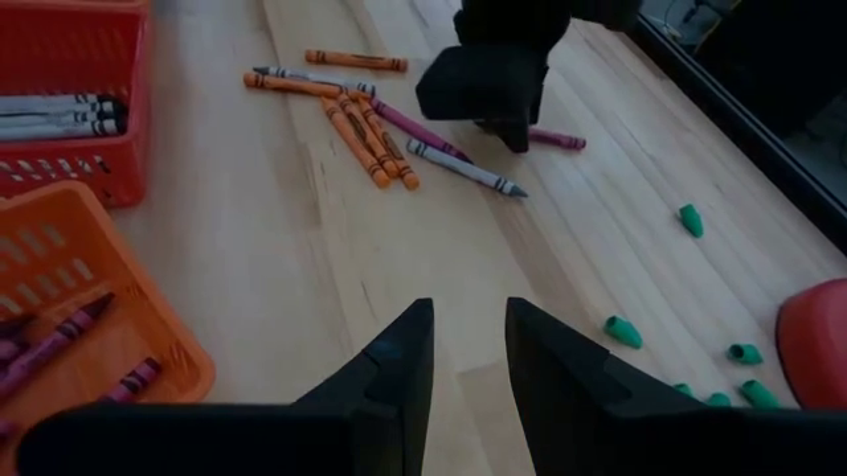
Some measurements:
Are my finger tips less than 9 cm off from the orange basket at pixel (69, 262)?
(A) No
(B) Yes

A

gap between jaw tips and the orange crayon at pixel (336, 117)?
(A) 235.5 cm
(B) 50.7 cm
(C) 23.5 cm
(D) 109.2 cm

C

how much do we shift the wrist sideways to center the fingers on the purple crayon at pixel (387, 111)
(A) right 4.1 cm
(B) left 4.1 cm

B

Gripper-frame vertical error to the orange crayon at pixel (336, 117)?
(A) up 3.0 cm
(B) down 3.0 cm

A

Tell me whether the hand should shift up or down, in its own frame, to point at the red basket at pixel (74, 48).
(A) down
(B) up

B

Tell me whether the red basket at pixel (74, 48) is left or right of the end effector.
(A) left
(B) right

A

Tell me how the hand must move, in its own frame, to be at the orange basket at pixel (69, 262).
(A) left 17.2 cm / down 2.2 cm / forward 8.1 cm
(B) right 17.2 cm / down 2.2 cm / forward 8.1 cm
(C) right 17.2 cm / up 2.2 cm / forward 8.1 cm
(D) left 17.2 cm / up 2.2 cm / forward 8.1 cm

A

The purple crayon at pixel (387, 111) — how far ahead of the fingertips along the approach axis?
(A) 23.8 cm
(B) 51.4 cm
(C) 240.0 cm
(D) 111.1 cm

A

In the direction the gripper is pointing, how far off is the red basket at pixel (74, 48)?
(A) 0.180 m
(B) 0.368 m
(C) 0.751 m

A

